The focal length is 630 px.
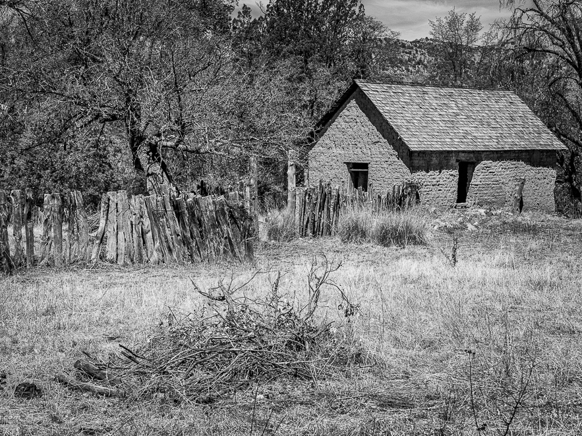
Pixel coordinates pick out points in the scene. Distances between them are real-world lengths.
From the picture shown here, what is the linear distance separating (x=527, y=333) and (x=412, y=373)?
1509mm

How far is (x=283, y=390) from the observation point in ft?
14.9

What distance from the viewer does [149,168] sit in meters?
14.1

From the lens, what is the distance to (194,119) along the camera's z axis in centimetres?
1354

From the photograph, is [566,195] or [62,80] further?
[566,195]

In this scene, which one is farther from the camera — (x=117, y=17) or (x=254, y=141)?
(x=117, y=17)

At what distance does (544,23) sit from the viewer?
20276 millimetres

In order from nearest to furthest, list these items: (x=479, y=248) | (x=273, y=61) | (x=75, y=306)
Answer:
(x=75, y=306) < (x=479, y=248) < (x=273, y=61)

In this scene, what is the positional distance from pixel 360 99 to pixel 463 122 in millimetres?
3142

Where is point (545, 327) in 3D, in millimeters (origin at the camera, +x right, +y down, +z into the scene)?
(2403, 1031, 6066)

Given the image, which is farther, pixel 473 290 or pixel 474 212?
pixel 474 212

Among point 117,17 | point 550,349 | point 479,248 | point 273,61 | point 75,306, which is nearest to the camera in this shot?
point 550,349

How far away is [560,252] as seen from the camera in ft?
35.1

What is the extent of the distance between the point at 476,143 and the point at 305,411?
14.9 m

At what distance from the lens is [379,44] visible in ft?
103

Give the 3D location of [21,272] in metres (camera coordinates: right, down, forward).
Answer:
(-3.59, 0.73, 8.36)

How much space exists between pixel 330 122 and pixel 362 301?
12713 mm

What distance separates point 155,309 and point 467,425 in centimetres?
360

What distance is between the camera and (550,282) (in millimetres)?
7962

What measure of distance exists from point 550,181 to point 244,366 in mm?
17066

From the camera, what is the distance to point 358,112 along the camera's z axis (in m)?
18.1

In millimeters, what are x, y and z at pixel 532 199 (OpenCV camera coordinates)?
(7174, -558, 19024)

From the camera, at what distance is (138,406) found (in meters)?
4.14
